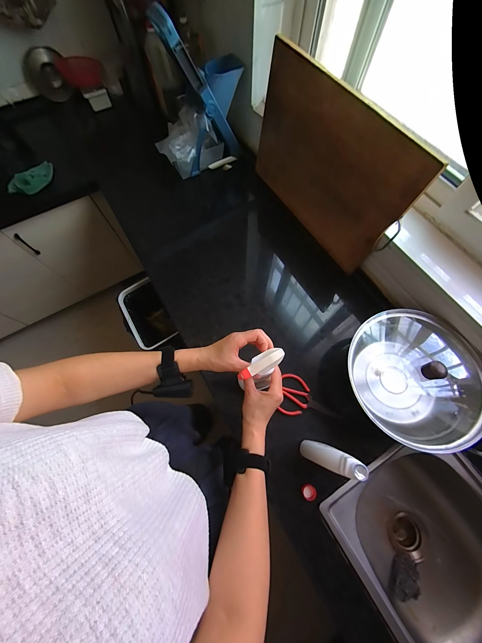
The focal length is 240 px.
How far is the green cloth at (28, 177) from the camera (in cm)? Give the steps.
Opposite edges: (7, 191), (53, 171)
Actual size ≈ 19.0 cm
Size in the image = √((53 − 7)² + (191 − 171)²) = 50 px
Depth = focal length × actual size / size in the image = 240 × 19.0 / 50 = 91.2 cm
